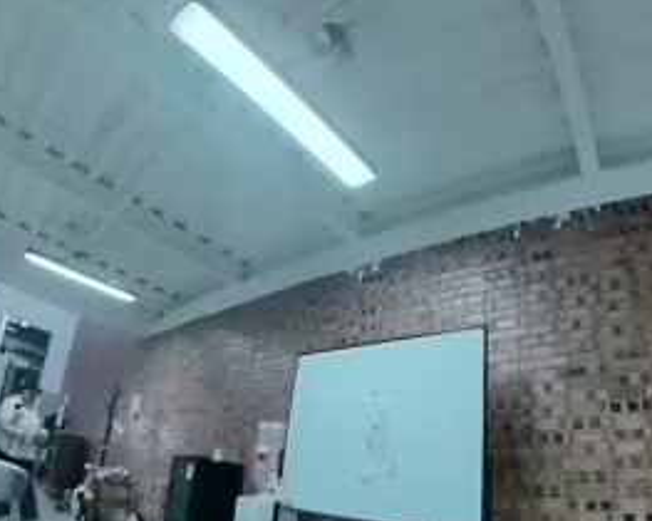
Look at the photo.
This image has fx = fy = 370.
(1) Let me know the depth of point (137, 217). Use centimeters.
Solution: 354.2
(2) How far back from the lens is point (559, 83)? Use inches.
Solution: 64.5
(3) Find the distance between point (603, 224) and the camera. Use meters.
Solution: 1.747
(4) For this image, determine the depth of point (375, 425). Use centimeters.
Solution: 174.5
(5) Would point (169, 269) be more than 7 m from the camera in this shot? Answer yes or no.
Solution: no
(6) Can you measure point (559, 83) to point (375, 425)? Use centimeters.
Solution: 199.2
